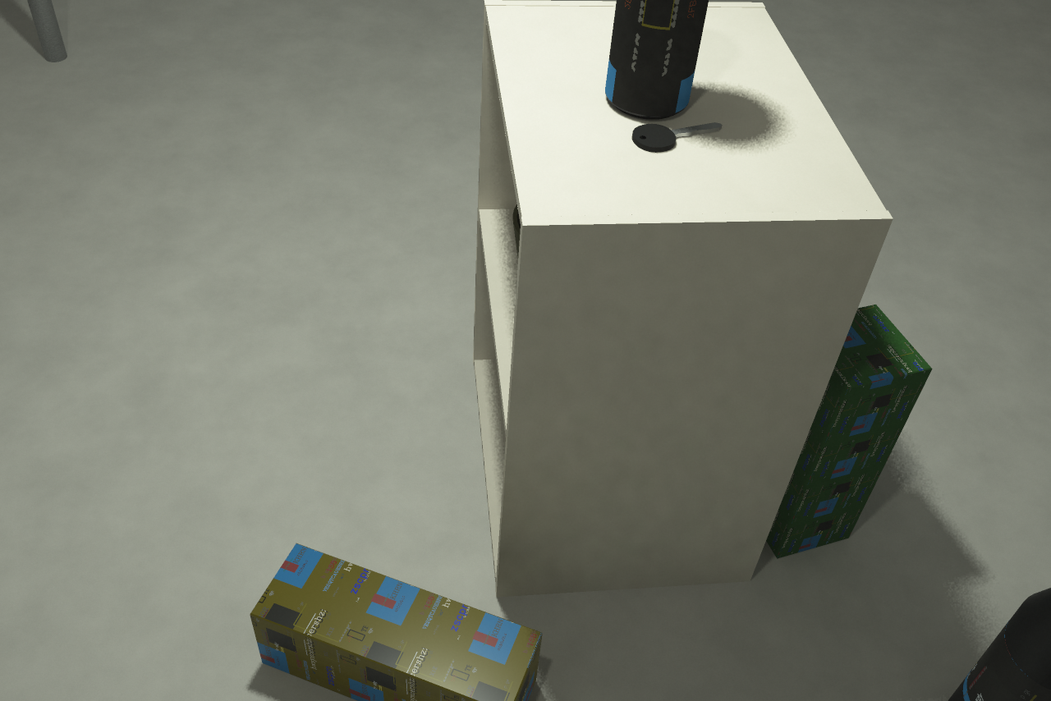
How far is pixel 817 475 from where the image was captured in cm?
75.1

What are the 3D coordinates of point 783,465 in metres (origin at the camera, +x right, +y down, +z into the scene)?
(0.182, 0.082, 0.703)

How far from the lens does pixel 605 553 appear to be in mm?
757

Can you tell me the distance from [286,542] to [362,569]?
0.399 ft

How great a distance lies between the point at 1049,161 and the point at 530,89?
95.0 centimetres

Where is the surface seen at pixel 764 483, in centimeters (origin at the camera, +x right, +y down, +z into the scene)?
(17.2, 9.5, 71.5)

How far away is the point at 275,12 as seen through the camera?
4.778ft

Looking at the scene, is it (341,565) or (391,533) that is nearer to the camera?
(341,565)

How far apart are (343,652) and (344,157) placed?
0.696 meters

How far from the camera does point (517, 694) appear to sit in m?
0.655

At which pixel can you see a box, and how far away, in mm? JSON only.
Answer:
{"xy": [387, 636], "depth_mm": 678}

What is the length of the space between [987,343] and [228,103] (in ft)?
3.097

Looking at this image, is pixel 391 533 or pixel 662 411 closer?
pixel 662 411

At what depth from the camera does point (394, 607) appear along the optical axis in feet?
2.279

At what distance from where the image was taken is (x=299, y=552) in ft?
2.367

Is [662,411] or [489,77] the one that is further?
[489,77]

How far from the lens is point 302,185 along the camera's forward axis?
1.157 metres

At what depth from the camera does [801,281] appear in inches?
22.76
